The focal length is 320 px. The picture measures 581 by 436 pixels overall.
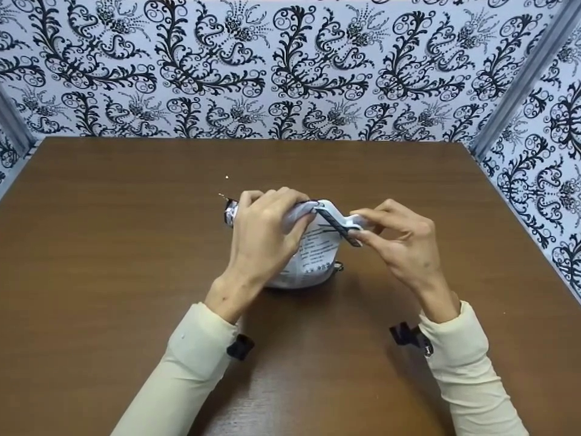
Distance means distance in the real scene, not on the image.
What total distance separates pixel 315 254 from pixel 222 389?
231 millimetres

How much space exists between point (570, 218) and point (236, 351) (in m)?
0.727

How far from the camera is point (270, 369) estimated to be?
467 millimetres

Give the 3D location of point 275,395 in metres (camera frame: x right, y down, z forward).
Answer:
(-0.022, 0.248, 0.444)

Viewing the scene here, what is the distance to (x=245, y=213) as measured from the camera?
0.387 m

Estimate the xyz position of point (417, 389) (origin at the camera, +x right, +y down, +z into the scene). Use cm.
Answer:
(18.5, 24.9, 47.0)

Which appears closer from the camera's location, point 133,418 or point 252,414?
point 133,418

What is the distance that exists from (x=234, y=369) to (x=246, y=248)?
213 millimetres

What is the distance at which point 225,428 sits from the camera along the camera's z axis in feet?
1.360

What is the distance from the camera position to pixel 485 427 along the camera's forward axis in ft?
1.214

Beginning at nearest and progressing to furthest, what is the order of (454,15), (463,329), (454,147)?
1. (463,329)
2. (454,15)
3. (454,147)

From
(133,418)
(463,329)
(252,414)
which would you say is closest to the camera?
(133,418)

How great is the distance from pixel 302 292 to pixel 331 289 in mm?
53

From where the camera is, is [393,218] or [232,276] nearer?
[232,276]

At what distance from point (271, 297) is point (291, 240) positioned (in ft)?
0.627

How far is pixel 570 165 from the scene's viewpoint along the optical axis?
673 mm

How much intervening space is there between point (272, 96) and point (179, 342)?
0.576 meters

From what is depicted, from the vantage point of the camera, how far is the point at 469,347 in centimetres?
37.4

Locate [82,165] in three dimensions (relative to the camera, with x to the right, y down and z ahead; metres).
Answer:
(-0.514, -0.131, 0.764)

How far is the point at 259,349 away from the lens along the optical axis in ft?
1.595

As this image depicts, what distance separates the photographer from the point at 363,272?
0.589 m

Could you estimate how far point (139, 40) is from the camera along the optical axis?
613mm

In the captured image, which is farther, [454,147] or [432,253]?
[454,147]
